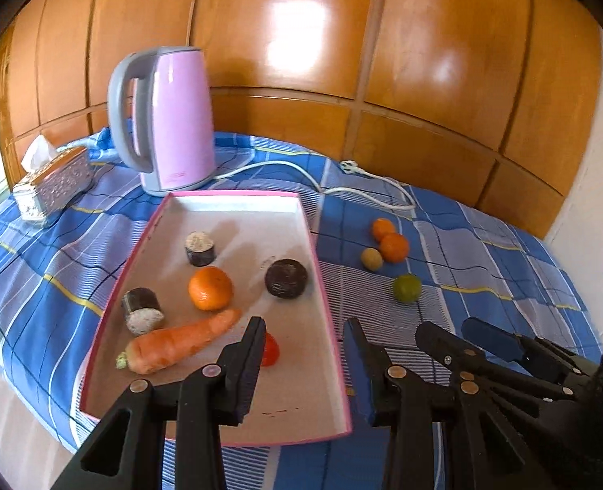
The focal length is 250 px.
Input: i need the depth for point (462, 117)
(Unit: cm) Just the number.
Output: 42.5
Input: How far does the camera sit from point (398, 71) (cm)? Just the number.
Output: 39.5
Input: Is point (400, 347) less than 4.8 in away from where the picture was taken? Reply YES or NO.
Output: NO
